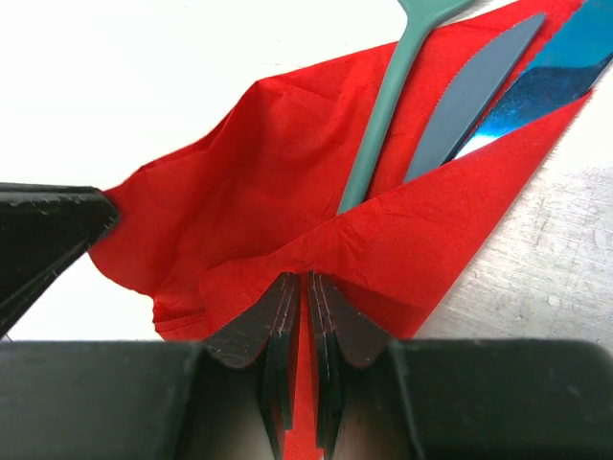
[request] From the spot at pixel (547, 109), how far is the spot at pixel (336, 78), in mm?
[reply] 71 mm
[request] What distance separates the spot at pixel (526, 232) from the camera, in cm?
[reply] 11.3 cm
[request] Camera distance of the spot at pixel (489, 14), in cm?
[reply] 11.3 cm
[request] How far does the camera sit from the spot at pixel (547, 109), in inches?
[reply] 4.1 in
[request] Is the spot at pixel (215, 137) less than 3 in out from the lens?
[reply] no
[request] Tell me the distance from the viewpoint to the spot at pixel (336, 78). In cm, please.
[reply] 14.2 cm
